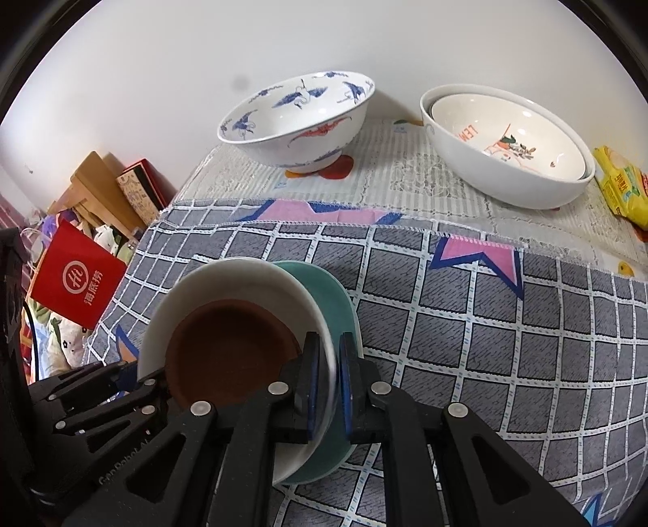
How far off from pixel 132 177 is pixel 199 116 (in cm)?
30.2

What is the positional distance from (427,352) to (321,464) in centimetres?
9.6

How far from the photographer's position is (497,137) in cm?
21.8

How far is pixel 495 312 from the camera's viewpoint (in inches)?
5.86

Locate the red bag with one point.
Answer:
(75, 279)

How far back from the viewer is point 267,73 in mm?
269

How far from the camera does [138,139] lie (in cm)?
40.6

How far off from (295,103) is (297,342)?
12.48 inches

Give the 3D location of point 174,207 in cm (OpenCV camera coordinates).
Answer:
(-21.9, -9.7, 29.4)

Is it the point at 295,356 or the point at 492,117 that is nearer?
the point at 295,356

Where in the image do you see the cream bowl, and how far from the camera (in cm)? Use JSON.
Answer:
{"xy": [506, 134], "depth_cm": 21.4}

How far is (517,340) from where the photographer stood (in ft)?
0.443

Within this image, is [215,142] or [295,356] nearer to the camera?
[295,356]

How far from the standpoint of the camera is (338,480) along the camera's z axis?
0.390ft

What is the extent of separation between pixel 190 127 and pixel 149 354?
1.501 ft

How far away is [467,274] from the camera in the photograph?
16.4 centimetres

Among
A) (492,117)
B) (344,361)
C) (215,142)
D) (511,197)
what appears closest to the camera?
(344,361)

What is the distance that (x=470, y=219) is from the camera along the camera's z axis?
0.188m

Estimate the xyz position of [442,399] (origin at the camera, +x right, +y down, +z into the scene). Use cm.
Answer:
(7.1, 7.8, 13.3)
